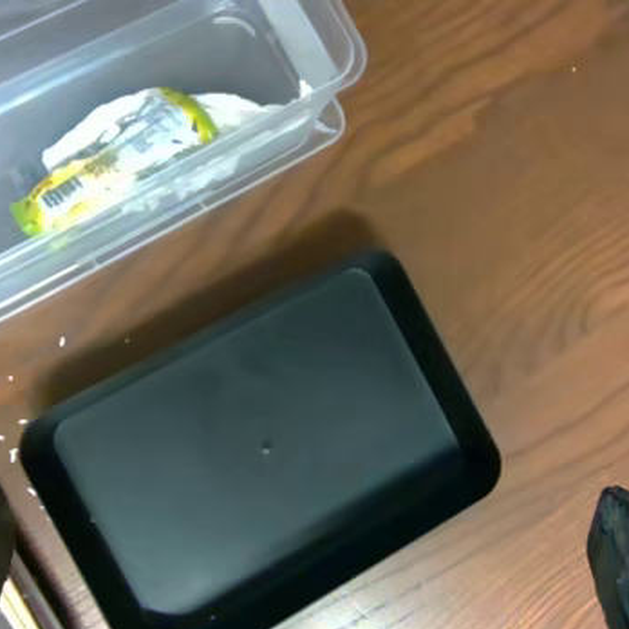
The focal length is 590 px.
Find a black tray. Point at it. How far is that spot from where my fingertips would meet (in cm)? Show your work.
Where the fingertips would meet: at (291, 538), depth ≈ 9.5 cm
Black tray: at (259, 460), depth ≈ 40.6 cm
Ahead = object depth - fingertip depth = 40.6 - 9.5 = 31.1 cm
Right of the fingertips ≈ -2.3 cm
Down from the fingertips ≈ 6.0 cm
Straight-line distance = √(ahead² + right² + down²) = √(31.1² + (-2.3)² + 6.0²) = 31.8 cm
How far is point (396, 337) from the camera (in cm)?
42.4
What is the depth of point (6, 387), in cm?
38.9
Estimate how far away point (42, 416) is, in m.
0.376
